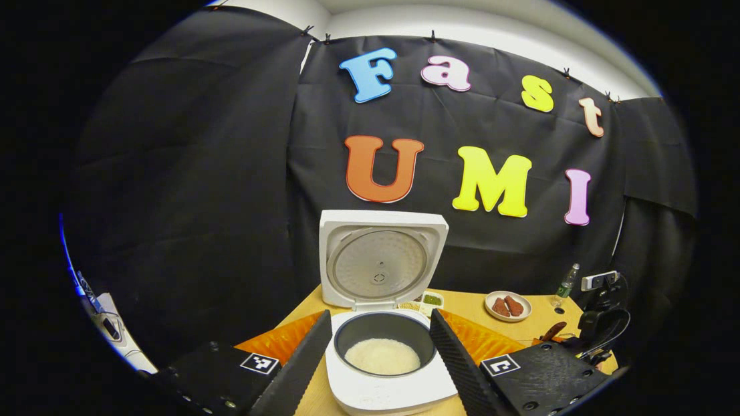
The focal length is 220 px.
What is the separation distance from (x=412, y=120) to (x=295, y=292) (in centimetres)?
100.5

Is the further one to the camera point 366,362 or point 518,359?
point 366,362

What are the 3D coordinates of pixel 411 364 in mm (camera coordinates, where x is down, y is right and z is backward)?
(369, 78, -325)

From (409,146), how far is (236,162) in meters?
0.64

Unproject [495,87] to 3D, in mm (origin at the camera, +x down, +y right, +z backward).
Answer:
(-603, 513, -651)

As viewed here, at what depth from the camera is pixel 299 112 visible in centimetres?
79.8

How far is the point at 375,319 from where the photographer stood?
0.40 metres

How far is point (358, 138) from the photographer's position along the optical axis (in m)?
0.81

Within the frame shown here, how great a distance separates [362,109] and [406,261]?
0.71 metres

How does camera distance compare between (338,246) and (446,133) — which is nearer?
(338,246)

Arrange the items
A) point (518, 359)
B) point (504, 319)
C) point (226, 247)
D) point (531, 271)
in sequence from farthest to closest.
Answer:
point (531, 271) → point (226, 247) → point (504, 319) → point (518, 359)

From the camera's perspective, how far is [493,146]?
706 millimetres

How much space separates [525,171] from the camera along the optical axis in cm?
68.3

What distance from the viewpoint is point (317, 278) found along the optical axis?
0.92 meters

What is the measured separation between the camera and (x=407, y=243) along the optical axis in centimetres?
36.6

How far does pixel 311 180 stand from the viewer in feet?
2.77

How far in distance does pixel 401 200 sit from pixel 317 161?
0.39 metres

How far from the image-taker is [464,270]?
781 mm

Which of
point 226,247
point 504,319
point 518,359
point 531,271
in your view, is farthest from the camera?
point 531,271

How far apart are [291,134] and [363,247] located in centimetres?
70.7

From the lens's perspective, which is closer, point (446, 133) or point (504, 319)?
point (504, 319)

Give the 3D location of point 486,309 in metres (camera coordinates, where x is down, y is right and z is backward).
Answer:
(0.377, 0.381, -0.550)

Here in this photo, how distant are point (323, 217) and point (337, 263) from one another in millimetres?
102
